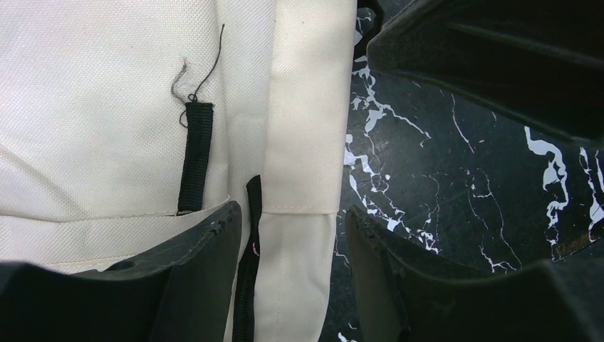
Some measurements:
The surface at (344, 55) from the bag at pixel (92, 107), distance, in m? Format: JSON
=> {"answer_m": 0.120}
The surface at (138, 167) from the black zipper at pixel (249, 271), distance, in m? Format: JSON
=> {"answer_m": 0.093}
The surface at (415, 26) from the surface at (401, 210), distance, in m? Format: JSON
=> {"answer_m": 0.163}
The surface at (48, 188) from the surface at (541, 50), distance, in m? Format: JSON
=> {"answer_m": 0.178}
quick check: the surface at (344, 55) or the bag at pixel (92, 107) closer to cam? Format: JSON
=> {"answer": "bag at pixel (92, 107)"}
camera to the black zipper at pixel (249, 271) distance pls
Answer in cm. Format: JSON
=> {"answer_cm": 18.5}
